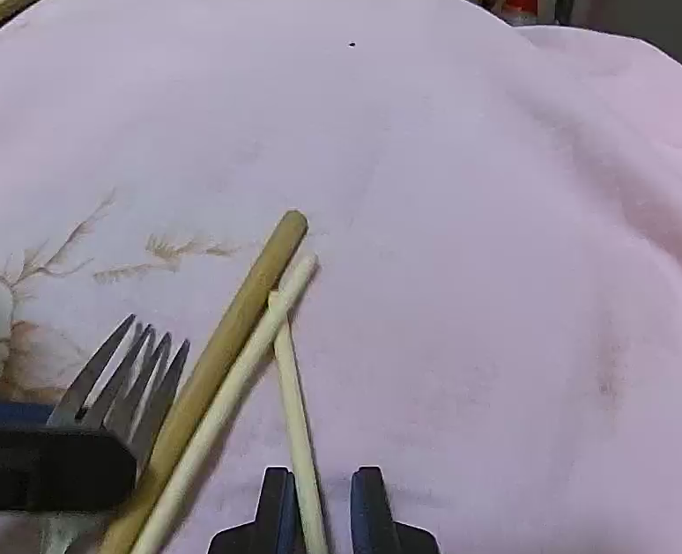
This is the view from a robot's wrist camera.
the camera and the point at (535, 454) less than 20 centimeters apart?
Yes.
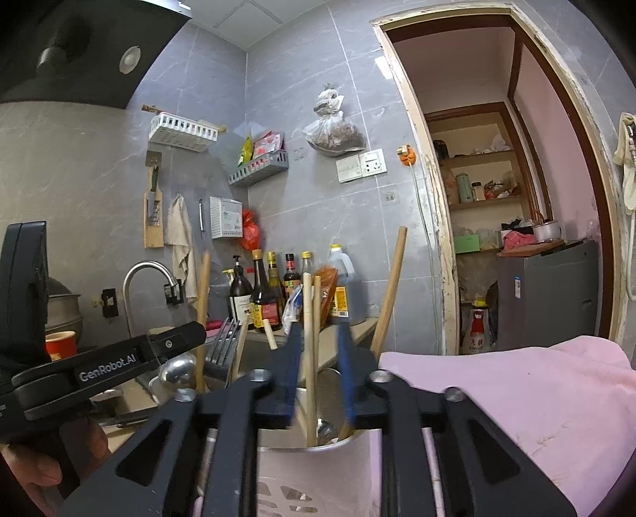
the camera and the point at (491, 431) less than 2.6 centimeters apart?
No.
